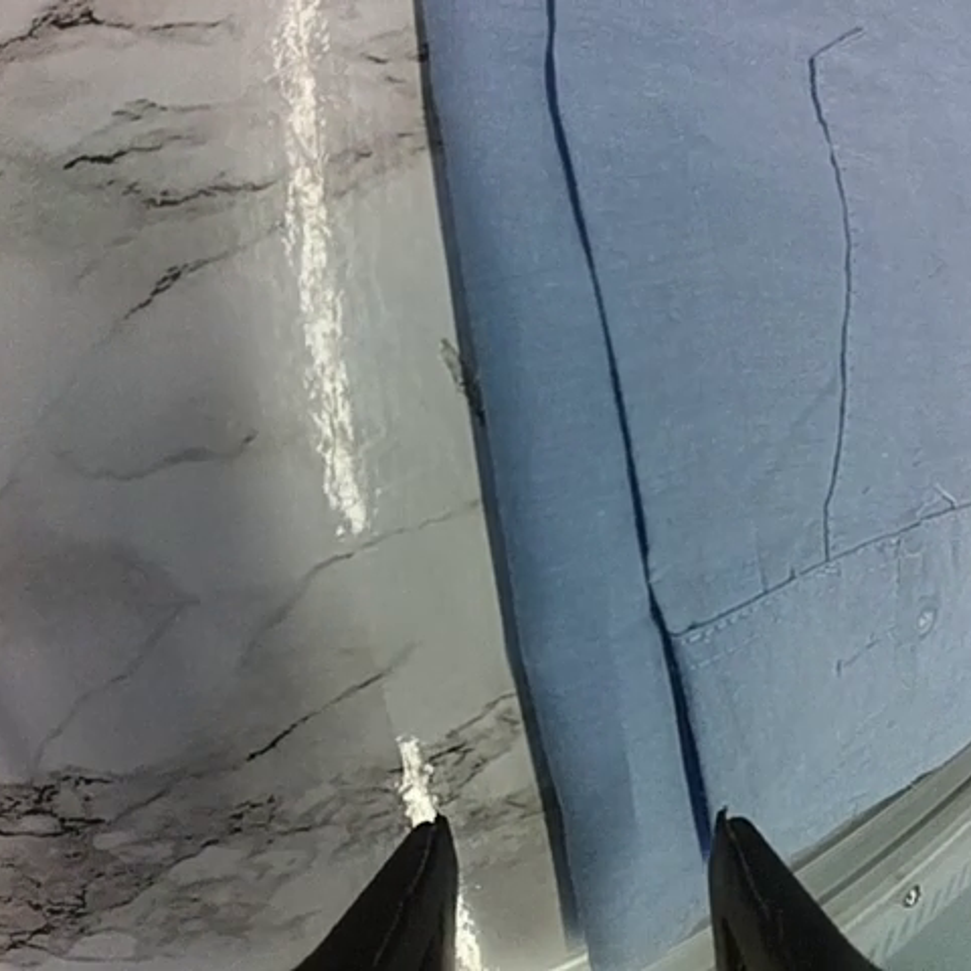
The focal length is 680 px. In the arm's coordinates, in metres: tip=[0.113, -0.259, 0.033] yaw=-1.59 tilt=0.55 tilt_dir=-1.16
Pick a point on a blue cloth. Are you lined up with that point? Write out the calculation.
Blue cloth: at (787, 251)
Spot straight below the gripper: (513, 771)
Gap right in the picture: about 0.060 m
Gap up in the picture: about 0.092 m
Picture right, in the arm's axes = (cos(yaw), sin(yaw)) = (cos(-1.59), sin(-1.59)) = (-0.019, -1.000)
Picture up, in the arm's axes = (-sin(yaw), cos(yaw)) = (1.000, -0.019)
Move = gap right * picture right + gap up * picture up = 0.060 * (-0.019, -1.000) + 0.092 * (1.000, -0.019) = (0.091, -0.062) m
Goal = tip + move = (0.113, -0.259) + (0.091, -0.062) = (0.204, -0.321) m
Distance to move = sqrt(0.091^2 + (-0.062)^2) = 0.110 m
Lined up (within 0.02 m)? 0.110 >= 0.02, so no
